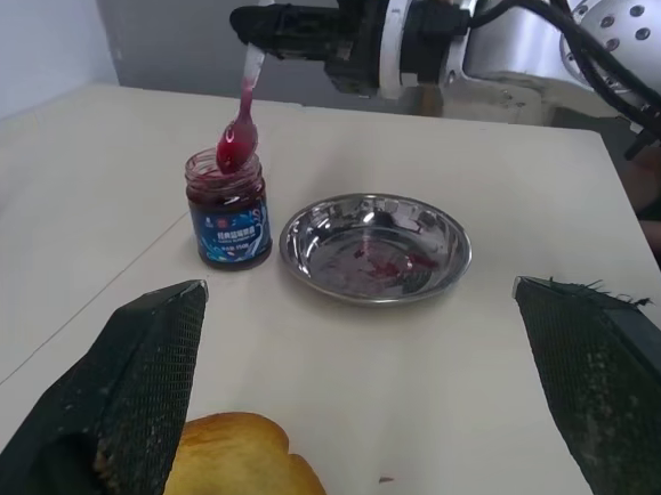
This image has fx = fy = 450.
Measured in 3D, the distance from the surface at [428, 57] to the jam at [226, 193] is 15 cm.
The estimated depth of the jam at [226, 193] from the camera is 30 cm.
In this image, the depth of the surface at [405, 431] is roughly 23 cm.
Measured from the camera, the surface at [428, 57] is 24 cm away.
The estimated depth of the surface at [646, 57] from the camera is 21 cm.
